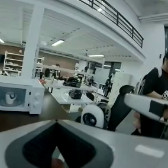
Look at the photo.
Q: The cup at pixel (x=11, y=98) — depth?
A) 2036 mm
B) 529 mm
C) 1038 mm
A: B
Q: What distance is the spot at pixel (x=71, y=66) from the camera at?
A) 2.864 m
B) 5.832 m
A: B
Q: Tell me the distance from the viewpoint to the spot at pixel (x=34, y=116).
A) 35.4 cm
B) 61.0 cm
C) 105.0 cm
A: B
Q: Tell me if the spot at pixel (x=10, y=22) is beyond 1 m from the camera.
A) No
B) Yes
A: B
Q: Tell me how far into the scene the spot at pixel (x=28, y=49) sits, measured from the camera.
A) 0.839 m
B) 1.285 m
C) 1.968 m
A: B
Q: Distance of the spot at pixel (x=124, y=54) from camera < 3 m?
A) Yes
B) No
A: B
